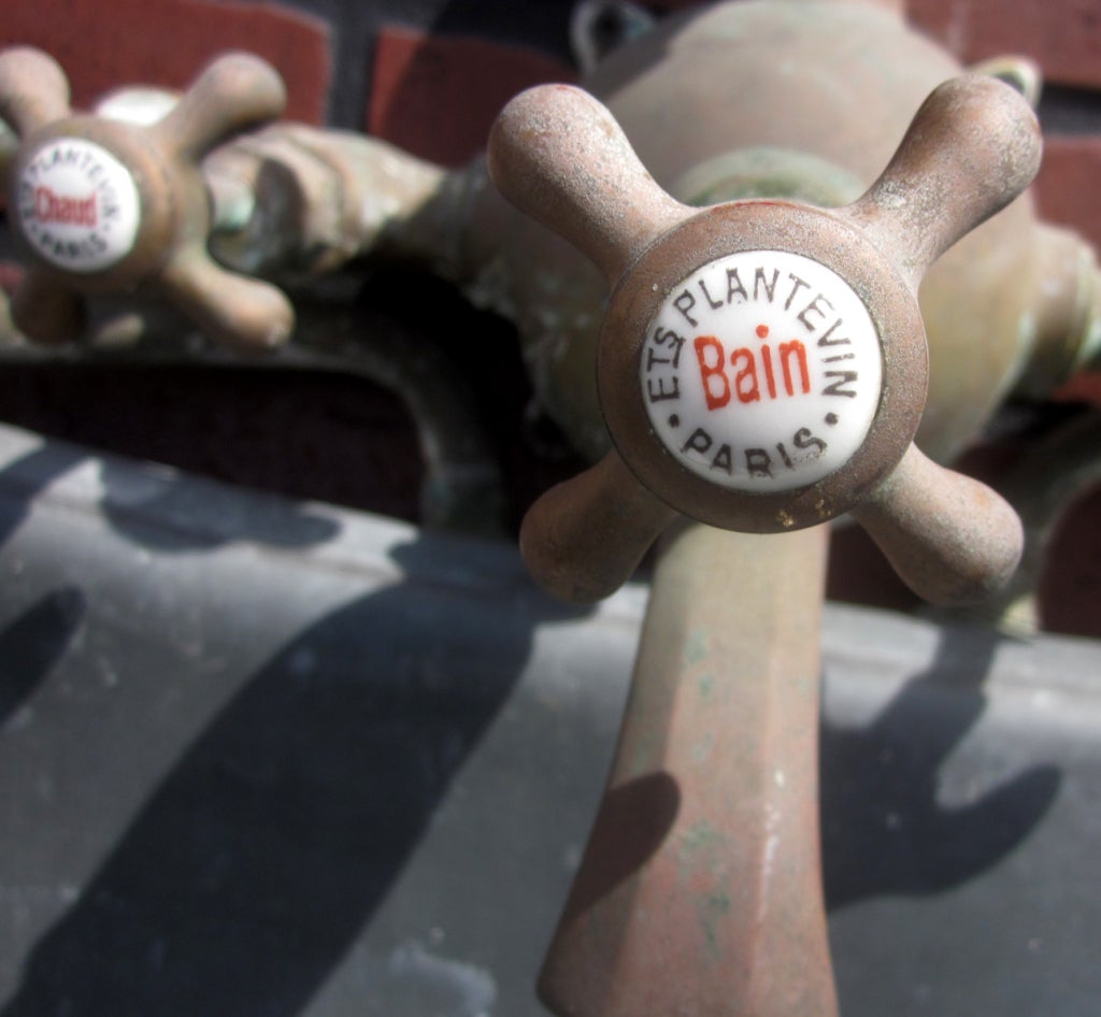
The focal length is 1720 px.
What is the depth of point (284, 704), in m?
0.279
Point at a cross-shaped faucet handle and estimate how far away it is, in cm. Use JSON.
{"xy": [767, 343], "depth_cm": 18.7}
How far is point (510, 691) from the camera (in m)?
0.277
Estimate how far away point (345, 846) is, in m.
0.273
